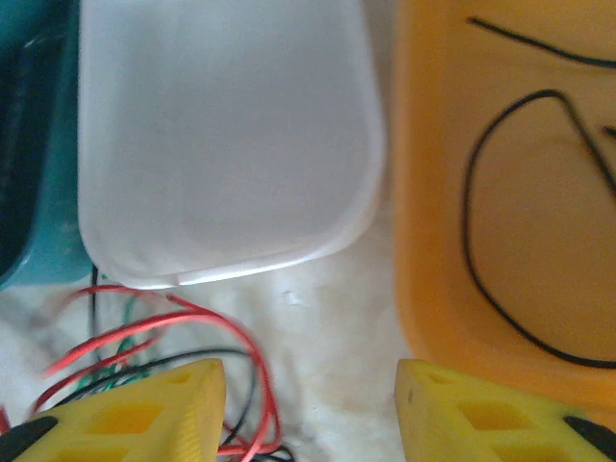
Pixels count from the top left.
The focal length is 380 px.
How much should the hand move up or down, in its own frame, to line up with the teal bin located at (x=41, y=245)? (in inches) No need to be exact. down 1
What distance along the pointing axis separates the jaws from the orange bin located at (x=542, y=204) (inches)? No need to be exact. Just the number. 4
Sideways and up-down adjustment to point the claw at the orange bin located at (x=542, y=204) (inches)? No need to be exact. right 4 / up 0
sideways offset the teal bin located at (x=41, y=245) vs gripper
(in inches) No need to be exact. left 6
